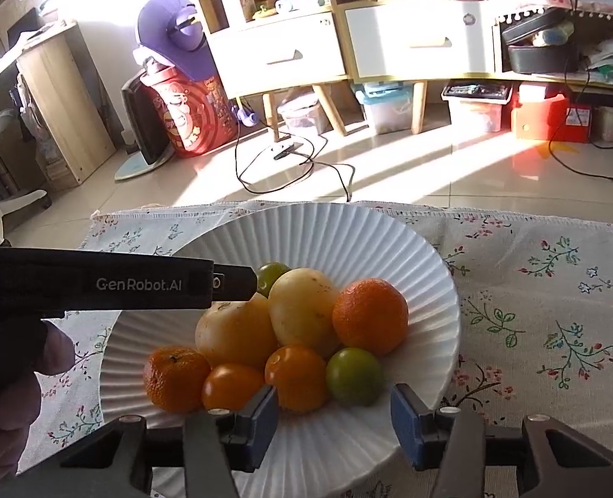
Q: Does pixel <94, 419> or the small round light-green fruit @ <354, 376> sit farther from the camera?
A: pixel <94, 419>
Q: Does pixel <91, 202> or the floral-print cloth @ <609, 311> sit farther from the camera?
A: pixel <91, 202>
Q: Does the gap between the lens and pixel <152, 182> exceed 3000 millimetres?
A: no
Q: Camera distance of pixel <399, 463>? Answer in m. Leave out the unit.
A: 0.168
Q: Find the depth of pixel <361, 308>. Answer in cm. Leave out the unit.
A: 18.9
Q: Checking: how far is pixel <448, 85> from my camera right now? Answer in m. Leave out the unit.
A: 0.998
